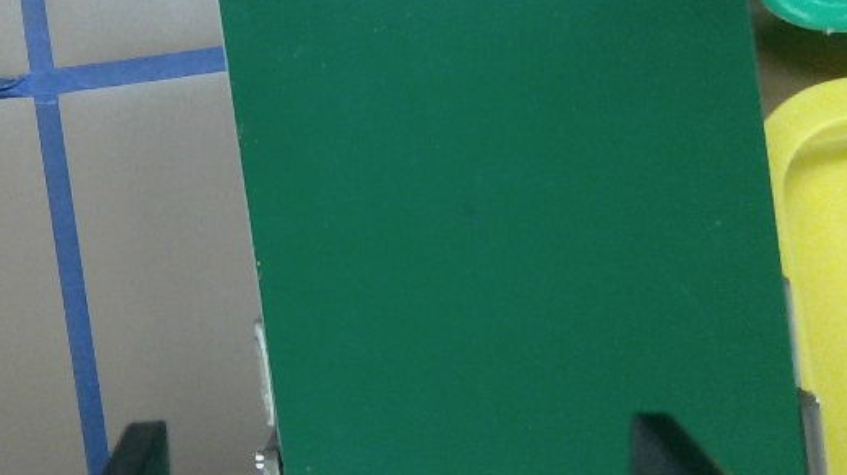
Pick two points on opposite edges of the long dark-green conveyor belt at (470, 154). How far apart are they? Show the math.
True size ≈ 14.6 cm
Edges: (247, 182), (759, 118)
Apparent size = √((759 − 247)² + (182 − 118)²) = 516 px
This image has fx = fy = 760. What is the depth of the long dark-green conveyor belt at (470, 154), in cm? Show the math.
Depth = focal length × true size ÷ apparent size = 760 × 14.6 ÷ 516 = 21.5 cm
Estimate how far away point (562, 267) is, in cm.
21.8
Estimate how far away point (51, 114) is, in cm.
30.7
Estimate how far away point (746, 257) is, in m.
0.212
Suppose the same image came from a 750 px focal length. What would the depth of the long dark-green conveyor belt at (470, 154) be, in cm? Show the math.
Depth = focal length × true size ÷ apparent size = 750 × 14.6 ÷ 516 = 21.2 cm
